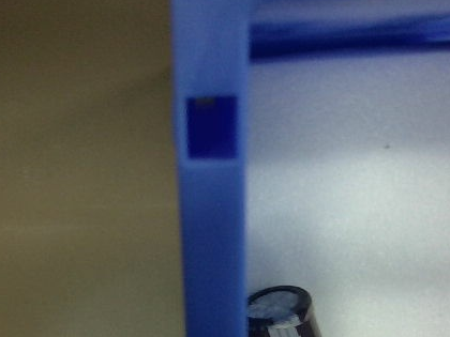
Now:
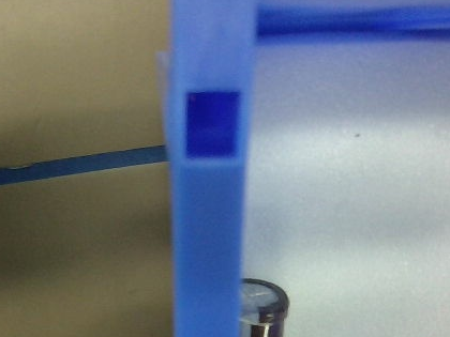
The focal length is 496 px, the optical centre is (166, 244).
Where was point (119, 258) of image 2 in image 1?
out of view
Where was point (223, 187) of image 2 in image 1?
moved
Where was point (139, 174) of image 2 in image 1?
out of view
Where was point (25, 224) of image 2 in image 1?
out of view
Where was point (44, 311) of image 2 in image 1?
out of view
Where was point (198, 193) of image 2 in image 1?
moved
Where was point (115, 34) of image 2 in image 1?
out of view
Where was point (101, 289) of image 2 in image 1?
out of view
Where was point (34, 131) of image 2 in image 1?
out of view
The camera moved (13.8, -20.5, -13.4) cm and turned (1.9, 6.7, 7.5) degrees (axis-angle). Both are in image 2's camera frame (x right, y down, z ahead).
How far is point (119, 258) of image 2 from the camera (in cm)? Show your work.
Same point in image 1: out of view, so can't triangulate
Depth by eye ~ 31.2 cm
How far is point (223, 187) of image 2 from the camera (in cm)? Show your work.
Same point in image 1: it moved, so can't triangulate
Depth by eye ~ 7.3 cm
